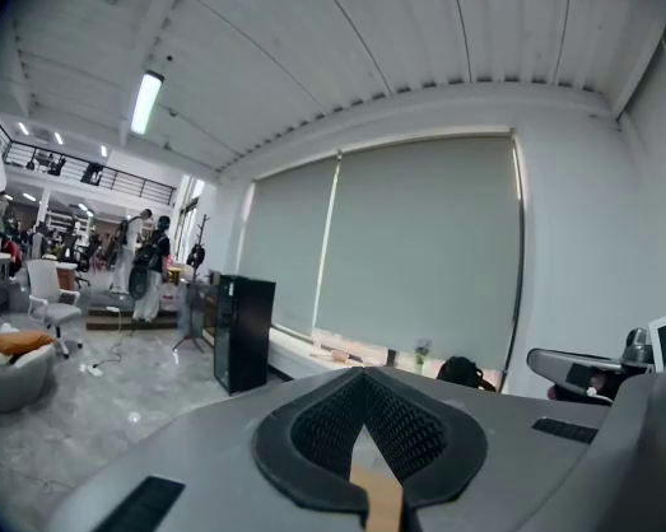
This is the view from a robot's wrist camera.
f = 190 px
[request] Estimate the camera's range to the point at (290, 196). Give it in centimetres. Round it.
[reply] About 235 cm from the camera.
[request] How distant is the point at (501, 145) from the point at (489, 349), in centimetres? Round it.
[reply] Around 159 cm.
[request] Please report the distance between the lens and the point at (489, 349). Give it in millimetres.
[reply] Estimated at 1004 mm.
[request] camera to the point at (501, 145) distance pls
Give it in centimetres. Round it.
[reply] Approximately 105 cm.
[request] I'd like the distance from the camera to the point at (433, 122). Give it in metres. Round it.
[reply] 1.27 m or so.
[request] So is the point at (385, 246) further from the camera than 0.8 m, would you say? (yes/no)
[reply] Yes.
